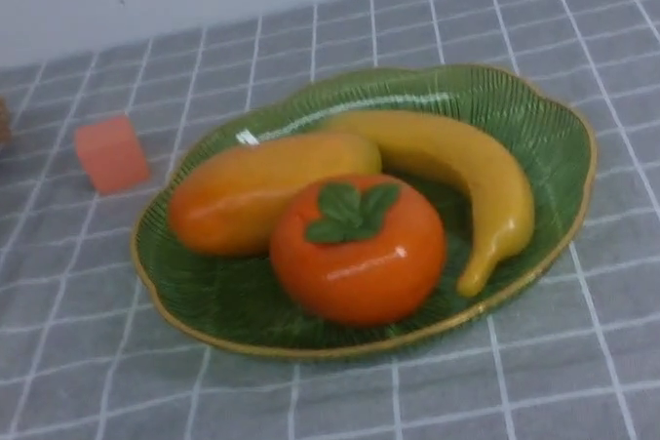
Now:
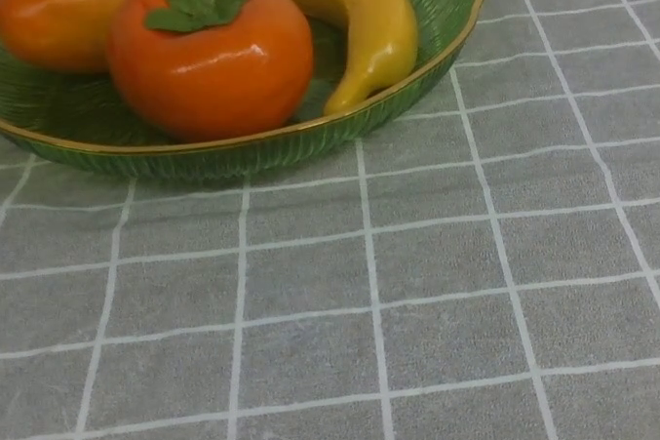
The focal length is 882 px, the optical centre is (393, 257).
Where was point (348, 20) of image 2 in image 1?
[471, 199]
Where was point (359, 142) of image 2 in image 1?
[489, 314]
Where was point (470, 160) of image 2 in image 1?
[592, 327]
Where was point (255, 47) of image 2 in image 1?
[398, 249]
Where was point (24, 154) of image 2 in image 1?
[202, 334]
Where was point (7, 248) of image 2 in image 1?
[203, 432]
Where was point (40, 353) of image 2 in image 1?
out of view
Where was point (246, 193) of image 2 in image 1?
[395, 368]
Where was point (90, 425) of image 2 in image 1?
out of view
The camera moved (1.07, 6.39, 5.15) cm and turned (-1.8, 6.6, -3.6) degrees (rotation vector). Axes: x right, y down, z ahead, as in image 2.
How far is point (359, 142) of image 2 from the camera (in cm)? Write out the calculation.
Same point in image 1: (489, 314)
Lens distortion: small
Without the rotation = (489, 314) rotated by (1.8, -6.6, 3.6) degrees = (384, 289)
Parallax in y = 289 − 142 = 147 px
Pixels from centre = 289 − 257 = 32 px
Depth = (focal length × move down − pixels from centre × move ahead) ÷ parallax = (882 × 6.39 − 32 × 5.15) ÷ 147 = (5635.98 − 164.8) ÷ 147 = 5471.18 ÷ 147 = 37.2 cm
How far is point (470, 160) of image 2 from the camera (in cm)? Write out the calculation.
Same point in image 1: (592, 327)
Lens distortion: small
Without the rotation = (592, 327) rotated by (1.8, -6.6, 3.6) degrees = (483, 307)
Parallax in y = 307 − 160 = 147 px
Pixels from centre = 307 − 257 = 50 px
Depth = (focal length × move down − pixels from centre × move ahead) ÷ parallax = (882 × 6.39 − 50 × 5.15) ÷ 147 = (5635.98 − 257.5) ÷ 147 = 5378.48 ÷ 147 = 36.6 cm
